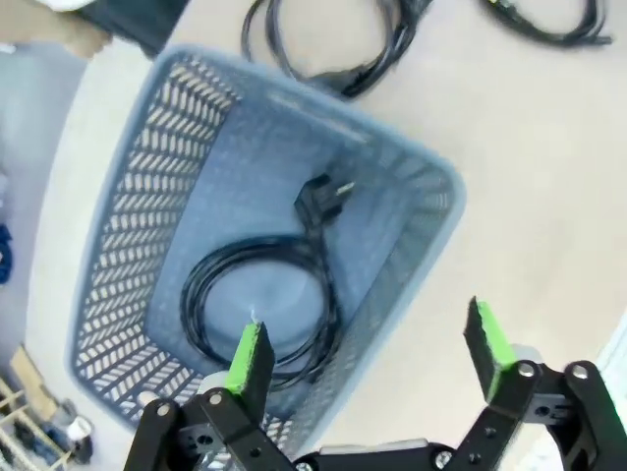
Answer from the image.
Of pixel (428, 347) and pixel (51, 139), the one in front from the camera's view is pixel (428, 347).
Pixel (507, 120) has a depth from the camera of 0.289 m.
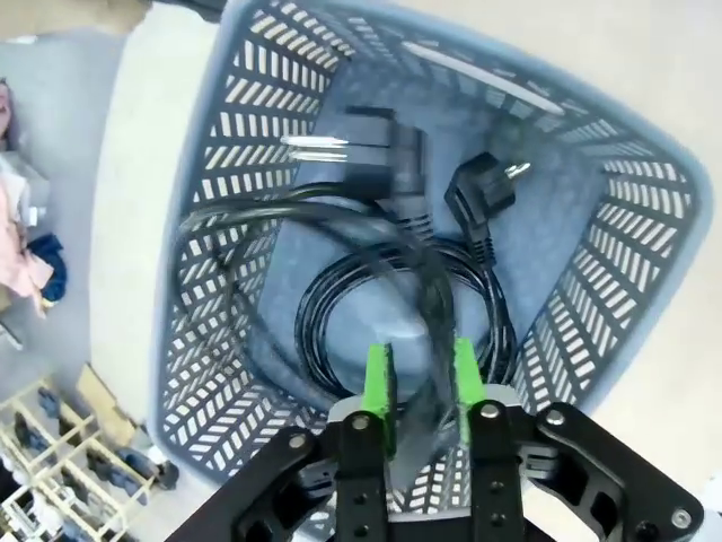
Of pixel (73, 431) and pixel (646, 136), the one in front from the camera's view is pixel (646, 136).
Pixel (98, 396) has a depth from the camera of 2.023 m.
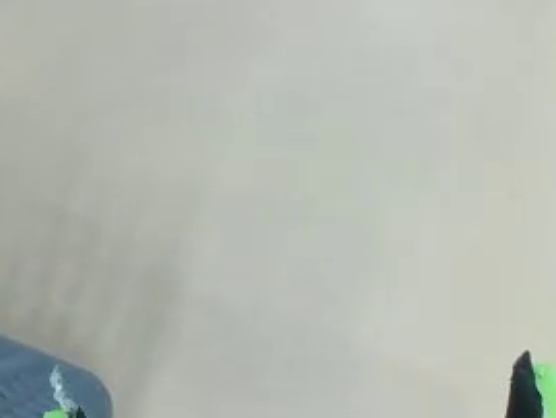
Pixel (50, 134) has a depth from the camera of 0.346 m.
